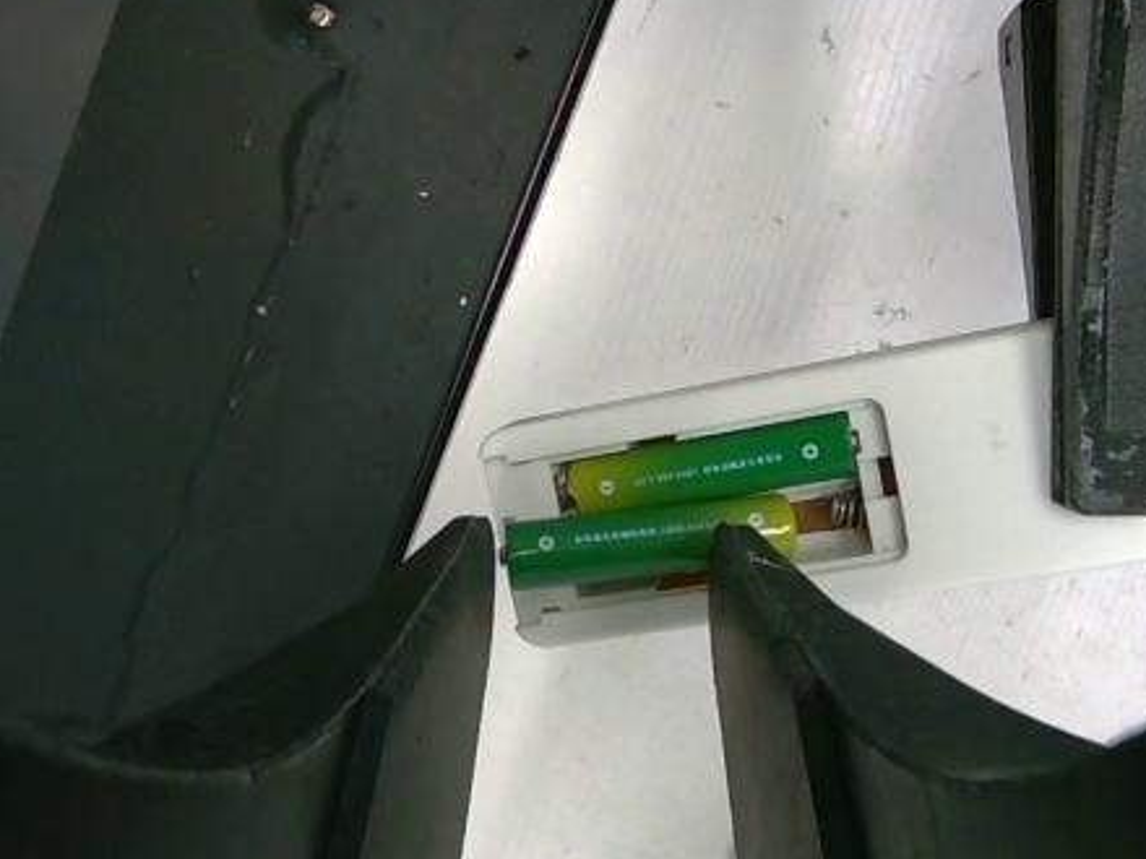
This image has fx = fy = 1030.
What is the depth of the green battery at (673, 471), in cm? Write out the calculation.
Actual size ≈ 4.3 cm
Edge pixels: (566, 488), (852, 445)
Apparent size = √((852 - 566)² + (488 - 445)²) = 289 px
Distance = focal length · actual size / apparent size = 1030 · 4.3 / 289 = 15.3 cm
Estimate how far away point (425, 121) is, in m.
0.314
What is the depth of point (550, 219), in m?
0.320
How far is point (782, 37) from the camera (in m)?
0.320
